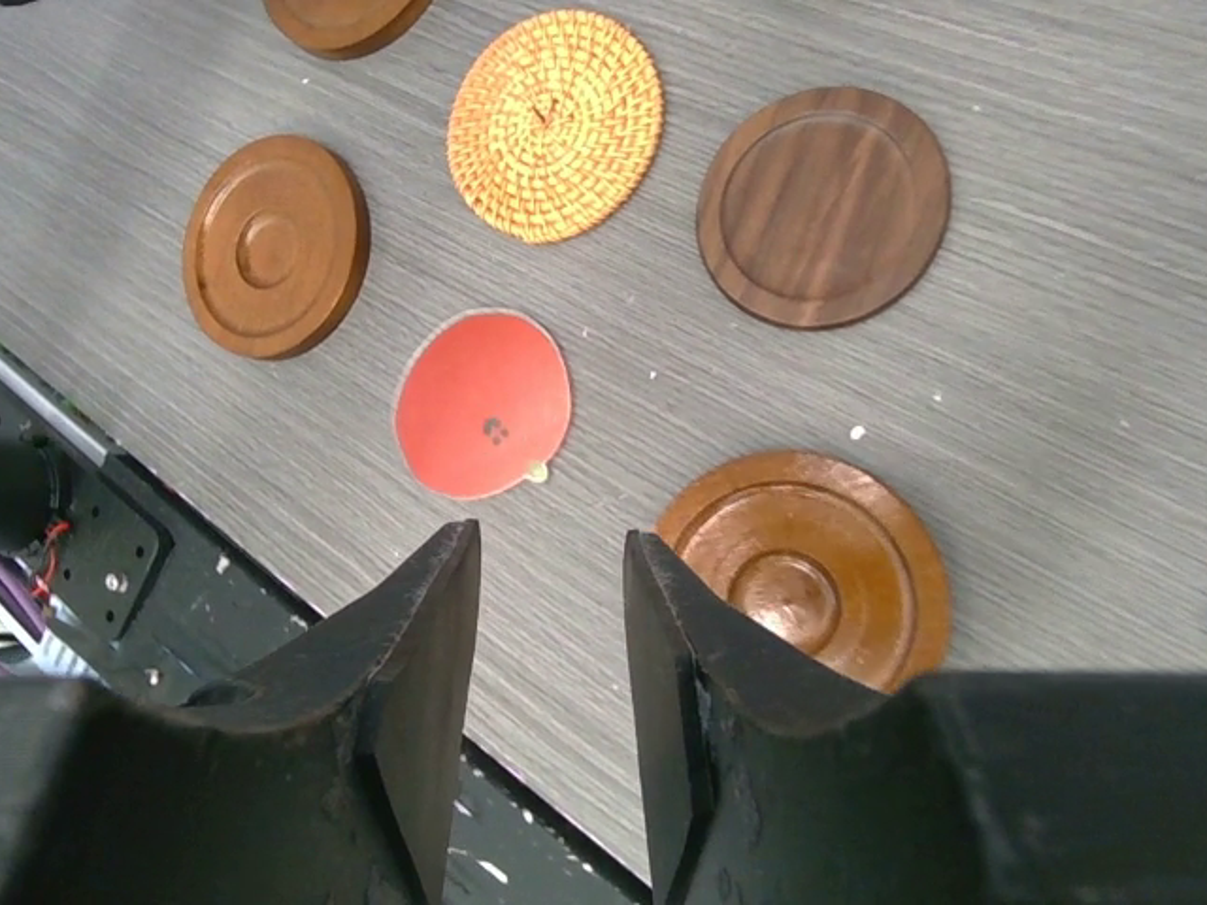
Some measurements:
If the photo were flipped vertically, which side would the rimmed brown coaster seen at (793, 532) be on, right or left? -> right
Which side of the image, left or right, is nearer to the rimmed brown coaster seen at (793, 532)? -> right
